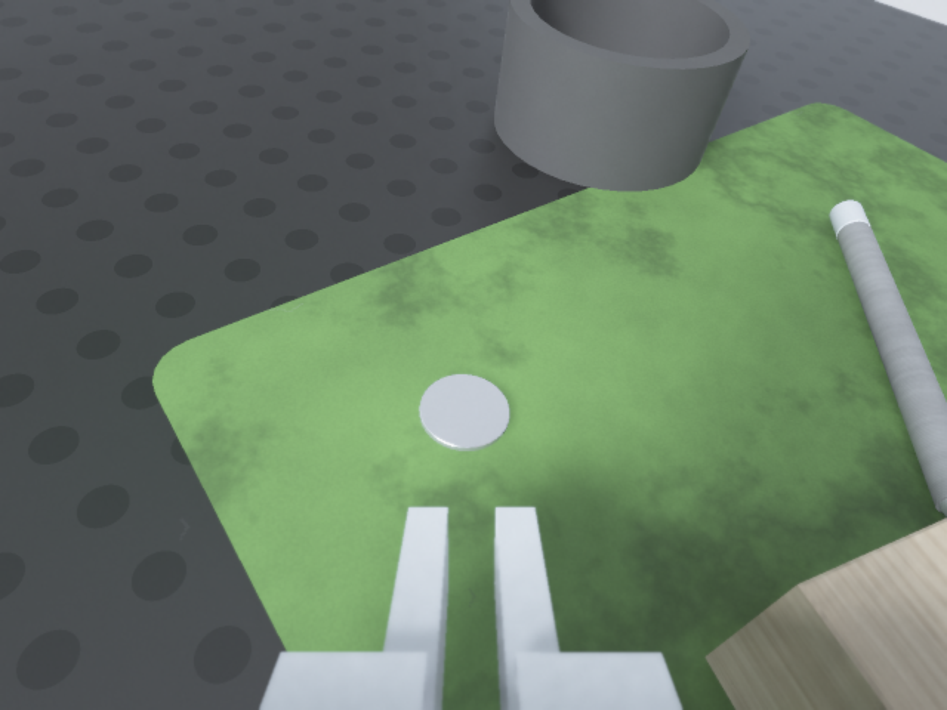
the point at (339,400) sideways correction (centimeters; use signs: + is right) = -3.5
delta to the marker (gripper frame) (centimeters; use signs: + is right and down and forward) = [+12.7, -0.7, +8.7]
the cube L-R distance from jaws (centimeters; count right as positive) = +5.8
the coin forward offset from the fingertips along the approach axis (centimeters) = 6.0
